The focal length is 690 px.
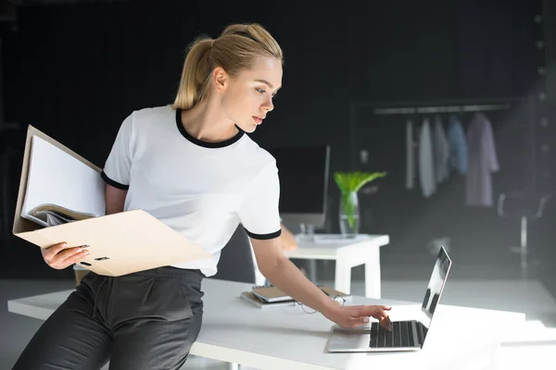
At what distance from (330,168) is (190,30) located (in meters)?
2.18

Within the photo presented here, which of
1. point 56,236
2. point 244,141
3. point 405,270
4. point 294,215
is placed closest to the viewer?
point 56,236

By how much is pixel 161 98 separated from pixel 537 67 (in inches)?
161

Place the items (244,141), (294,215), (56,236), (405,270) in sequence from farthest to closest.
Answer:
(405,270) > (294,215) > (244,141) > (56,236)

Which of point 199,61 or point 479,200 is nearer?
point 199,61

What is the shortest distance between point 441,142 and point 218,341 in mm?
6255

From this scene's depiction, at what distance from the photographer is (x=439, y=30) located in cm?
746

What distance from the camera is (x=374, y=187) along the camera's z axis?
7.51 metres

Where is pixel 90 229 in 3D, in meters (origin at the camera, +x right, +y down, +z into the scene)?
(-0.38, 0.09, 1.41)

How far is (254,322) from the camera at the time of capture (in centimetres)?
170

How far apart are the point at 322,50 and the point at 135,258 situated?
6.22 m

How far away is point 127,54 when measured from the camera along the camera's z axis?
7.64m

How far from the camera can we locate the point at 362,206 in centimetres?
755

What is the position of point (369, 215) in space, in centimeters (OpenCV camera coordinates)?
(101, 33, 757)

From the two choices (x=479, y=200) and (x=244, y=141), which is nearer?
(x=244, y=141)

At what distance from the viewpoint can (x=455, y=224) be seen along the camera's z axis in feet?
24.8

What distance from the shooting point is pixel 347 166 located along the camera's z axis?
7395mm

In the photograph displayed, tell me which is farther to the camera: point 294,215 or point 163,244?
point 294,215

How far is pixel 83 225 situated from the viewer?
1378 millimetres

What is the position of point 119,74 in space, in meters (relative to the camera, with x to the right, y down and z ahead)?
(-1.77, -1.23, 7.65)

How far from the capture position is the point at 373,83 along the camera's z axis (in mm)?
7562

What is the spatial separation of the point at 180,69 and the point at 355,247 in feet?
15.9

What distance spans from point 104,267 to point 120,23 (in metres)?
6.53
